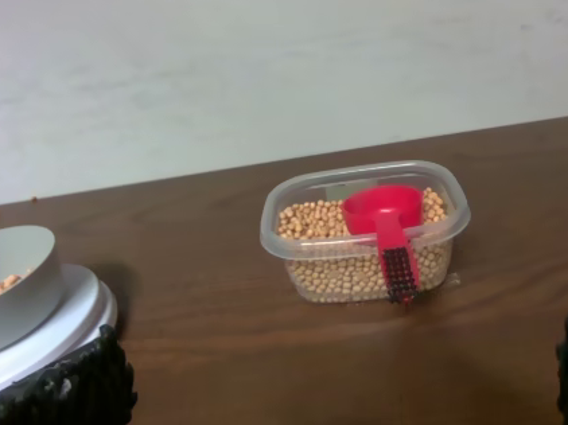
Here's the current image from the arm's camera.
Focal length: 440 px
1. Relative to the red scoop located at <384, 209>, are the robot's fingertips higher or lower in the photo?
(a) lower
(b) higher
(a) lower
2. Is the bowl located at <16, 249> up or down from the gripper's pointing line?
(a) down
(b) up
(a) down
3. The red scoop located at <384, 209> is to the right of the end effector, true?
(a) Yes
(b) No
(a) Yes
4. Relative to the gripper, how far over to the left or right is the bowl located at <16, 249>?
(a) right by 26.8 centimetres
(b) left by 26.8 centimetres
(b) left by 26.8 centimetres
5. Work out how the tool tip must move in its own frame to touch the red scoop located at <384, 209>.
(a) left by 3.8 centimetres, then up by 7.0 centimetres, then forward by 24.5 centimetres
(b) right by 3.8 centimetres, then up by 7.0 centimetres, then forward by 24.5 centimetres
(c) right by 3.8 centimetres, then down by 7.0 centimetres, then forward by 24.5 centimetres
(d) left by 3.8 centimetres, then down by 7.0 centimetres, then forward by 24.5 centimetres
(c) right by 3.8 centimetres, then down by 7.0 centimetres, then forward by 24.5 centimetres
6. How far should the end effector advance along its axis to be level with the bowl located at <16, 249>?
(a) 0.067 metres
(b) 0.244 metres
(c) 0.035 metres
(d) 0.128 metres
(b) 0.244 metres
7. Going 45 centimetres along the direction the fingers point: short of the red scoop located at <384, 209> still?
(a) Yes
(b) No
(b) No
